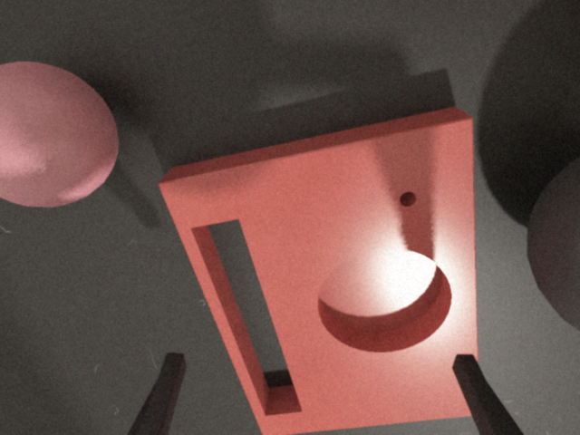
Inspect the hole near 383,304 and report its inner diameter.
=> 5.1 centimetres
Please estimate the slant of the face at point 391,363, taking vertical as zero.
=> 90°
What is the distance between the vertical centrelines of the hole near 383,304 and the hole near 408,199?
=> 4.5 centimetres
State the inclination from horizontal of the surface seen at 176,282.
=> 0°
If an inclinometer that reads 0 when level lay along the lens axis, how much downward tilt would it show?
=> 62°
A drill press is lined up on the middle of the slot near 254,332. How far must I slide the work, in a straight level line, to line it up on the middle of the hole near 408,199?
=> 8.2 centimetres
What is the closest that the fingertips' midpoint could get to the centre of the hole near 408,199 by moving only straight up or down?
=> 5.7 centimetres
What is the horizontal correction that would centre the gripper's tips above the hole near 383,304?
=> 2.5 centimetres
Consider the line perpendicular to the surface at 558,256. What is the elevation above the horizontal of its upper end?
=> 13°
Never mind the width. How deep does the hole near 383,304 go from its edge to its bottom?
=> 1.2 centimetres
